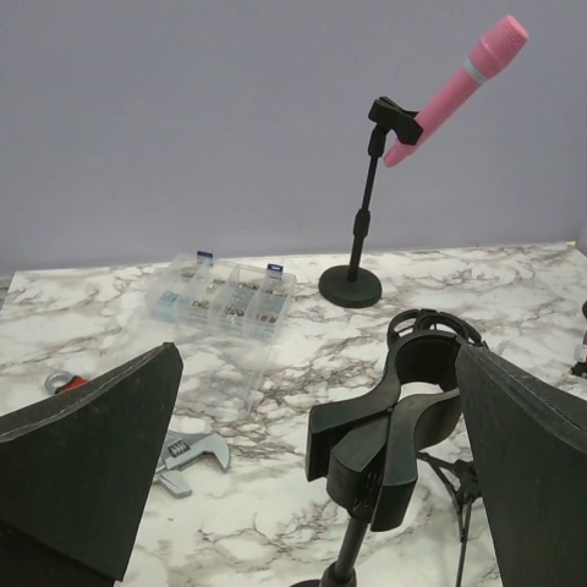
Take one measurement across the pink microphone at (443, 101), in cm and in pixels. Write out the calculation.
Actual size ≈ 23.3 cm
Opposite edges: (384, 161), (520, 25)
Size in the image = √((520 - 384)² + (161 - 25)²) = 192 px
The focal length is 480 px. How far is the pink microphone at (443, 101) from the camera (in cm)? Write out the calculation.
Depth = focal length · actual size / size in the image = 480 · 23.3 / 192 = 58.2 cm
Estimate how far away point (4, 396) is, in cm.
56.2
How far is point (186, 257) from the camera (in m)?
0.818
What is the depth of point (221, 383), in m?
0.624
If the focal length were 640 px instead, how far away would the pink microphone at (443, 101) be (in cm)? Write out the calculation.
Depth = focal length · actual size / size in the image = 640 · 23.3 / 192 = 77.7 cm
